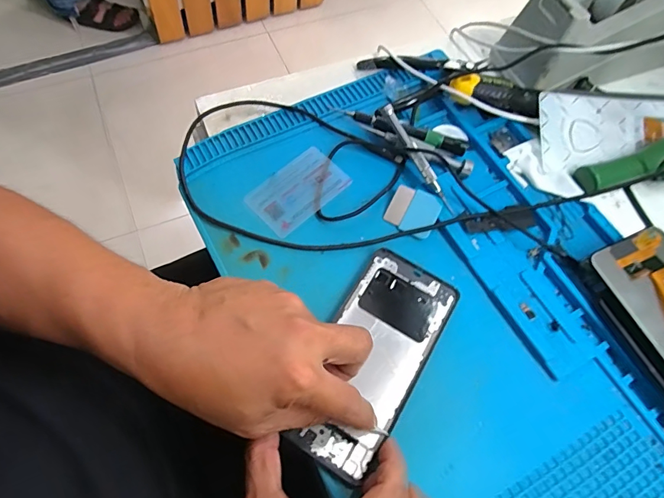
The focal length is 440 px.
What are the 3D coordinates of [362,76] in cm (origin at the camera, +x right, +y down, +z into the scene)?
(3.0, -18.1, 46.3)

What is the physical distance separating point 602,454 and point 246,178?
34.9 centimetres

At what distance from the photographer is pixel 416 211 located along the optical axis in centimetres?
38.7

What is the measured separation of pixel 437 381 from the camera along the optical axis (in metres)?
0.332

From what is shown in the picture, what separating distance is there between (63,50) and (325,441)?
1753 millimetres

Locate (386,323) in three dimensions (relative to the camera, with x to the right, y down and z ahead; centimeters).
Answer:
(4.1, 5.8, 34.4)

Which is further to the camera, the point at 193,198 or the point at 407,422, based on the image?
the point at 193,198

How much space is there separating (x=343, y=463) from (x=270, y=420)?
7.3cm

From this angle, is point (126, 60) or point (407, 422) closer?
point (407, 422)

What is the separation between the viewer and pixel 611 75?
500mm

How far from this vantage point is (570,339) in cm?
35.8

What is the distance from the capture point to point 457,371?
34.0cm

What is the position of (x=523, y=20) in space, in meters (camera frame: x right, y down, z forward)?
(0.183, -0.220, 0.438)

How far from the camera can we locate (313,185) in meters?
0.393

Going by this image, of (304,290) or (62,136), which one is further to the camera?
(62,136)

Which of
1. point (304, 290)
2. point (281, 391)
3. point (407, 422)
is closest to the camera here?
point (281, 391)

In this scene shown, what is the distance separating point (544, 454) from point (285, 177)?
11.62 inches

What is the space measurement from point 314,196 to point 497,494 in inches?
10.29

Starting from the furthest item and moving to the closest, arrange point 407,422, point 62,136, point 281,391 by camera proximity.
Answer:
point 62,136 → point 407,422 → point 281,391

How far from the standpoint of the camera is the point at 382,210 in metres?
0.389

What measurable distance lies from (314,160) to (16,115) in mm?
1417

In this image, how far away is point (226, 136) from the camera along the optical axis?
0.411 meters

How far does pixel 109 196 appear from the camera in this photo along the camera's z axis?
4.595 ft
